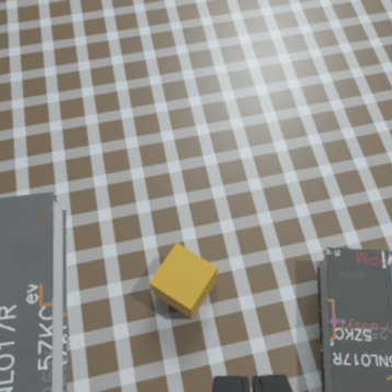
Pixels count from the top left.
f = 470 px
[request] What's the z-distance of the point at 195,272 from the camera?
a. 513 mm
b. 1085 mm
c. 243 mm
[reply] c
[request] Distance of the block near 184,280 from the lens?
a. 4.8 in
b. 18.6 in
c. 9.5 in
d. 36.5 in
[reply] c
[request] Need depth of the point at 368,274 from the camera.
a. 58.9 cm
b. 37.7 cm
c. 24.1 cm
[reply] c
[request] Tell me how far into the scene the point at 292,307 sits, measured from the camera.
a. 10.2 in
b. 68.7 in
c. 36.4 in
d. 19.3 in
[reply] a
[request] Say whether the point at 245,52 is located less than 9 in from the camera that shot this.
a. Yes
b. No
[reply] b
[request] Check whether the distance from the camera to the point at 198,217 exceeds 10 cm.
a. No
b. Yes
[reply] b
